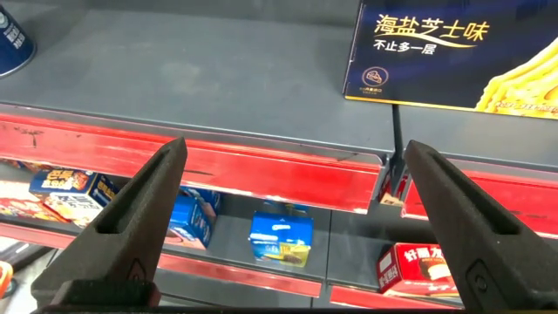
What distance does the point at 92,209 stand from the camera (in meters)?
0.515

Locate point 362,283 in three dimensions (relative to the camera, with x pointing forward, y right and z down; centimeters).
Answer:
(51.8, 15.5, 23.4)

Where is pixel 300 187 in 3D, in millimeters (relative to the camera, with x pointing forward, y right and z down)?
(208, 16, 23)

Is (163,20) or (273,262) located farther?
(273,262)

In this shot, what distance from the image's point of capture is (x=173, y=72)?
0.798 ft

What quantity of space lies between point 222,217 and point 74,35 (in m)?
0.400

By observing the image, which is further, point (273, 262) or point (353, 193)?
point (273, 262)

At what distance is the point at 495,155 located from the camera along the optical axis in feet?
0.597

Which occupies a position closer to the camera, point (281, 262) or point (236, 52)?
point (236, 52)

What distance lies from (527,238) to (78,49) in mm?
346

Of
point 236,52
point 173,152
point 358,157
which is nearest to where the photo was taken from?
point 173,152

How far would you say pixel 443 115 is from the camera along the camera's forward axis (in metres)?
0.204

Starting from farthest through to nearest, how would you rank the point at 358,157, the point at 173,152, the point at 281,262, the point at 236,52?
the point at 281,262
the point at 236,52
the point at 358,157
the point at 173,152

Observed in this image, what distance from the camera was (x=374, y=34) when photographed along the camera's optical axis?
0.172 meters

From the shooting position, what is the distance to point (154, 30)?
0.280m

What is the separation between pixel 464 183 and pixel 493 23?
115 mm

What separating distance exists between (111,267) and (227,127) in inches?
5.80

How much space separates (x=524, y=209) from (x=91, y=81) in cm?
34.3

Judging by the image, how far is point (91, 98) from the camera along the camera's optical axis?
230 mm

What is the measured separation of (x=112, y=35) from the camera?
0.280 m

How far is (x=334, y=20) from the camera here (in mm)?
272

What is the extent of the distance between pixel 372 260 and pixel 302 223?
0.625 feet

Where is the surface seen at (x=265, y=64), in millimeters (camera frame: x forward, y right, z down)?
(244, -11, -79)
